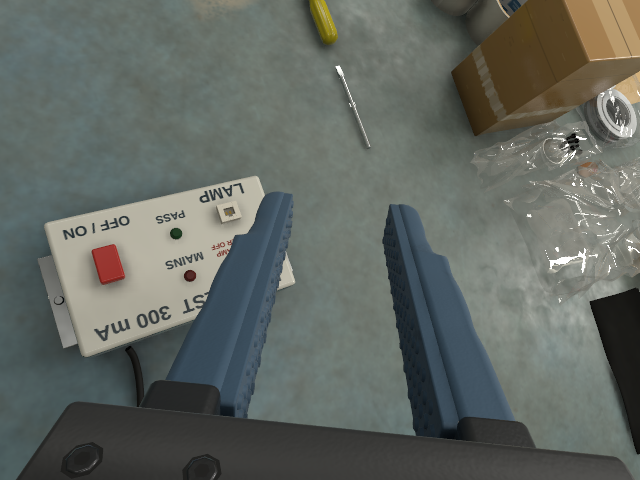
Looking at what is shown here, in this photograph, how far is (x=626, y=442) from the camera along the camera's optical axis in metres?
0.551

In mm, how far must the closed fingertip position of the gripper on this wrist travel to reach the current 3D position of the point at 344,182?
329

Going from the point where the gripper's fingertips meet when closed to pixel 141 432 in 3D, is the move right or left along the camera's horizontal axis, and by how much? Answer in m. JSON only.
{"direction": "left", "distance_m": 0.032}

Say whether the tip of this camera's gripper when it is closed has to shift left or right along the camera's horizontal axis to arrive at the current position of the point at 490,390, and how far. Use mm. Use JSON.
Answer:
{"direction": "right", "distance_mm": 26}

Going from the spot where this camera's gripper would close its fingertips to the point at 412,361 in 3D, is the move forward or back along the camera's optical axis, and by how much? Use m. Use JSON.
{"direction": "back", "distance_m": 0.068}

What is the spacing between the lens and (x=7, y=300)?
0.349 m

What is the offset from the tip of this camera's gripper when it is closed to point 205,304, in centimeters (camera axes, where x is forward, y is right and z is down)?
(-6.8, -3.4, 2.4)

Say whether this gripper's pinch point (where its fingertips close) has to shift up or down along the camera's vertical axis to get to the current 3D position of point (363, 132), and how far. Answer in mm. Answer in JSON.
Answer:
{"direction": "up", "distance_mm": 120}

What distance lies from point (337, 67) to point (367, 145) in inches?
4.15

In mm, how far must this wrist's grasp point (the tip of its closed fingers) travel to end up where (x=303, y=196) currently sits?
304

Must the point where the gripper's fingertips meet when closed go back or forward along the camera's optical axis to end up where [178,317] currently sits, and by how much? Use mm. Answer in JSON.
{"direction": "forward", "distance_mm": 178}

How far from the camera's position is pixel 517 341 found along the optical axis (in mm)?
526

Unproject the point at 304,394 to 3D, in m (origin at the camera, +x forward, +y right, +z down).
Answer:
(0.418, -0.015, 0.152)

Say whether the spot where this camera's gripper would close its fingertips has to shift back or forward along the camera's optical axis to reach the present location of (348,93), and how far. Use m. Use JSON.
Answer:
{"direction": "forward", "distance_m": 0.347}

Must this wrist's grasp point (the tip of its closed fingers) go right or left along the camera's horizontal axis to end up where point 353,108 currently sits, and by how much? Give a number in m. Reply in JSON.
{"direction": "right", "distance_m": 0.033}

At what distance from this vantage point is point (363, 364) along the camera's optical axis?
447 mm

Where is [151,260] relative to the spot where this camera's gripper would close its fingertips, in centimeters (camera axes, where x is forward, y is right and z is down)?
(18.1, -14.6, 2.6)

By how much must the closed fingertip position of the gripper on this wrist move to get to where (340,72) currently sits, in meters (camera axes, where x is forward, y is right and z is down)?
(0.352, 0.018, -0.196)
